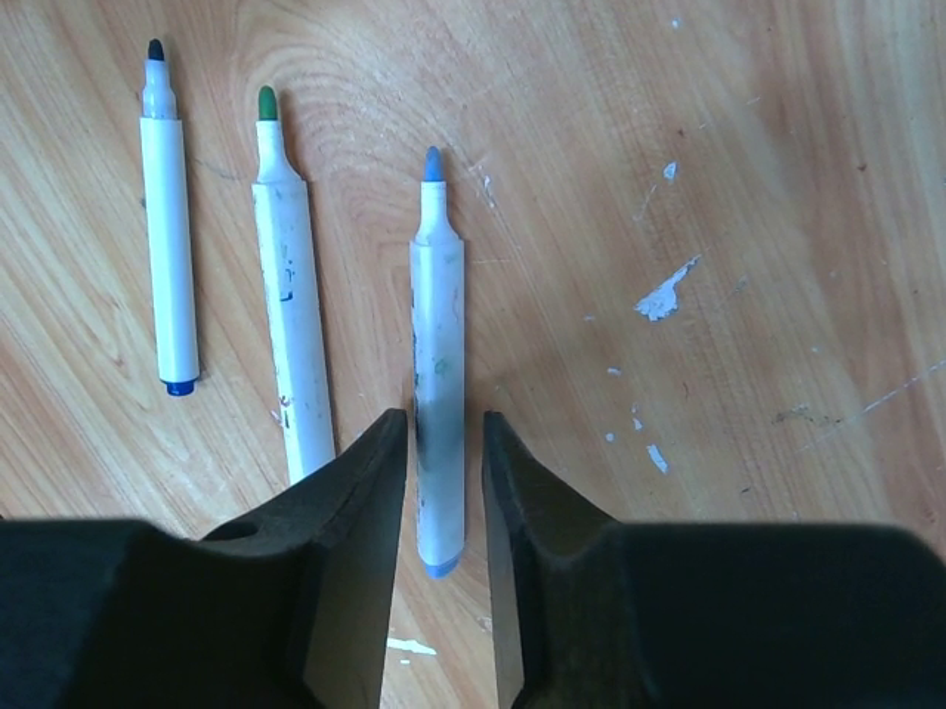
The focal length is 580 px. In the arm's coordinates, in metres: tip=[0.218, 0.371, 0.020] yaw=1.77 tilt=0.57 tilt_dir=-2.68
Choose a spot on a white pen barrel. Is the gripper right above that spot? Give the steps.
White pen barrel: pixel (163, 141)
Where the gripper would land: (443, 426)
Error right in the picture ≈ -0.065 m
Error up in the picture ≈ 0.069 m
Picture right, in the arm's axes = (cos(yaw), sin(yaw)) = (cos(1.77), sin(1.77)) = (-0.198, 0.980)
Picture up, in the arm's axes = (-sin(yaw), cos(yaw)) = (-0.980, -0.198)
Move = error right × picture right + error up × picture up = -0.065 × (-0.198, 0.980) + 0.069 × (-0.980, -0.198) = (-0.055, -0.077) m
Goal = tip + move = (0.218, 0.371) + (-0.055, -0.077) = (0.163, 0.294) m
Length of the move = √((-0.055)² + (-0.077)²) = 0.095 m
Lined up (within 0.02 m)? 0.095 ≥ 0.02, so no
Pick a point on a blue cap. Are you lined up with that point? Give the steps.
Blue cap: pixel (175, 387)
Where the gripper would land: (443, 426)
Error right in the picture ≈ -0.073 m
Error up in the picture ≈ 0.008 m
Picture right, in the arm's axes = (cos(yaw), sin(yaw)) = (cos(1.77), sin(1.77)) = (-0.198, 0.980)
Picture up, in the arm's axes = (-sin(yaw), cos(yaw)) = (-0.980, -0.198)
Move = error right × picture right + error up × picture up = -0.073 × (-0.198, 0.980) + 0.008 × (-0.980, -0.198) = (0.007, -0.073) m
Goal = tip + move = (0.218, 0.371) + (0.007, -0.073) = (0.225, 0.298) m
Length of the move = √(0.007² + (-0.073)²) = 0.073 m
Lined up (within 0.02 m)? 0.073 ≥ 0.02, so no
